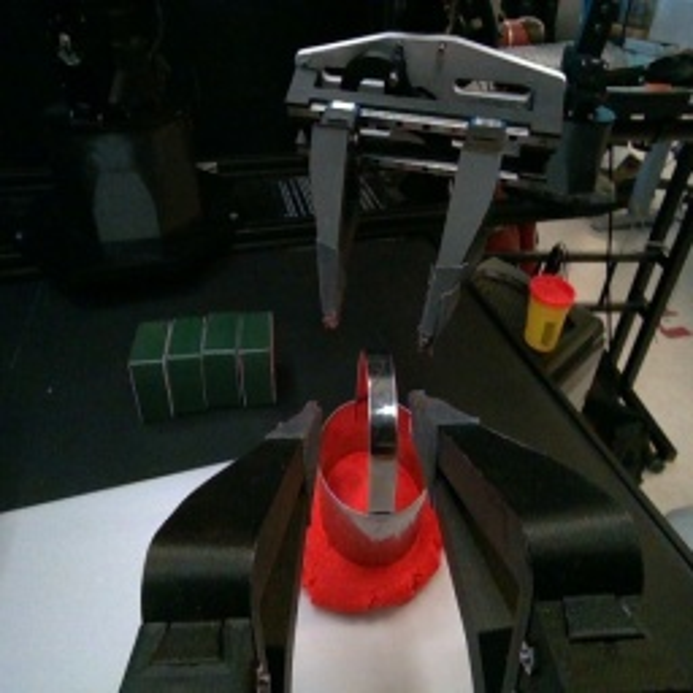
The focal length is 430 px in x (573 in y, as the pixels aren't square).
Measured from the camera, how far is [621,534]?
2.82 inches

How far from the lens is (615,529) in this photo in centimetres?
7.2

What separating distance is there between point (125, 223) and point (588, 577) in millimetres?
401

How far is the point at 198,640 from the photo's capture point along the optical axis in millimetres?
69

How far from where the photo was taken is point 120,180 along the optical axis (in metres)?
0.360

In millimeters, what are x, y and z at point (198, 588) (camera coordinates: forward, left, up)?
(70, 25, -30)

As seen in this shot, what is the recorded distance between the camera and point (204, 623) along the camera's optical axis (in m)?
0.070

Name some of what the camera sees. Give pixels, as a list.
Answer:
- green block [201,361]
- metal ring cookie cutter [377,456]

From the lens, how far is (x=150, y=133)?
35.6 cm

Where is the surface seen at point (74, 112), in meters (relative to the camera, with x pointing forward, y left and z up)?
(0.346, 0.226, 0.147)

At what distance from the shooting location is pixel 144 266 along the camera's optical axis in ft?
1.217

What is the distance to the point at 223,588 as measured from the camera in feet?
0.229
